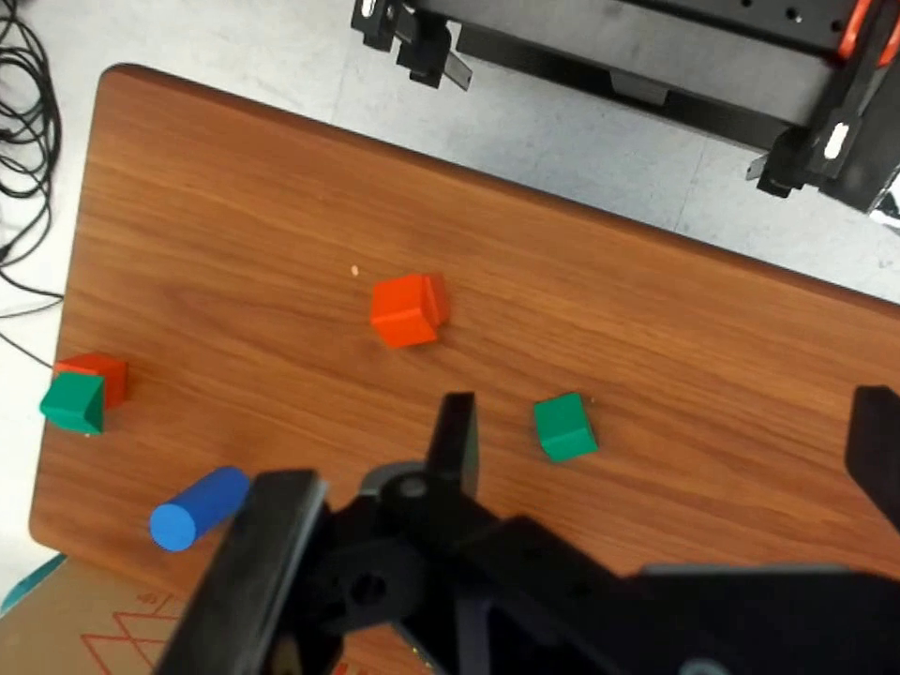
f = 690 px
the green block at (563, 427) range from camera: 40.6cm.
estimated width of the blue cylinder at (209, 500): 2.7cm.
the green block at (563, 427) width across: 3.1cm.
